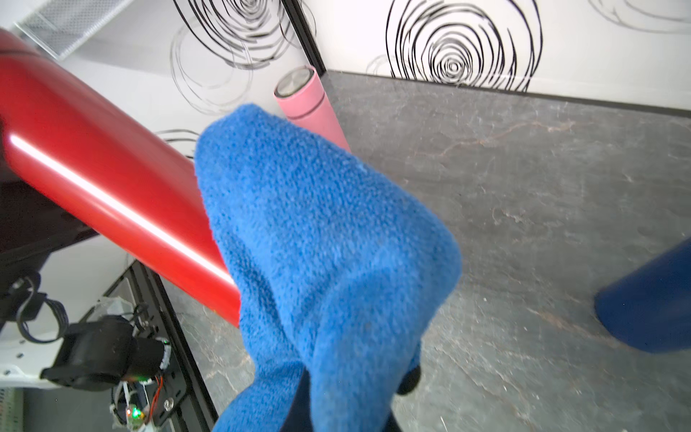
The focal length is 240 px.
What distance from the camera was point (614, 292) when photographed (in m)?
0.241

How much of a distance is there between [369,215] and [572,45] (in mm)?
538

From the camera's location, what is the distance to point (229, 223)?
2.76 inches

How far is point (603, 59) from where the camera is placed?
365mm

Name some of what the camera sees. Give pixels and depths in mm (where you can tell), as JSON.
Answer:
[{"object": "blue cloth", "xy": [325, 242], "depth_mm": 60}, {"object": "dark blue bottle", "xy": [651, 307]}]

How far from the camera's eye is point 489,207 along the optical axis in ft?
1.194

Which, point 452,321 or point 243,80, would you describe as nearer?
point 452,321

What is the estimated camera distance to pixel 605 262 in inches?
11.16

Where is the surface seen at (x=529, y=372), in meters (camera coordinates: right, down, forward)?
(0.209, 0.160, 0.263)

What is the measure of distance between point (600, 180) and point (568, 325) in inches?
7.70

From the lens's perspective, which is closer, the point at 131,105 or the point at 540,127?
the point at 540,127

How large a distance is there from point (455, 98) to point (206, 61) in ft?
1.925

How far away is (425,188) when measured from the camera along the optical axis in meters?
0.422

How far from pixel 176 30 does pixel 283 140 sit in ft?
2.241

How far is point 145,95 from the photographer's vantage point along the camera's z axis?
537 millimetres

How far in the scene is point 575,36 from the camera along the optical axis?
36.7 centimetres

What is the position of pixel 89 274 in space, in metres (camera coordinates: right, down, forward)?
(-0.613, 0.137, 0.592)
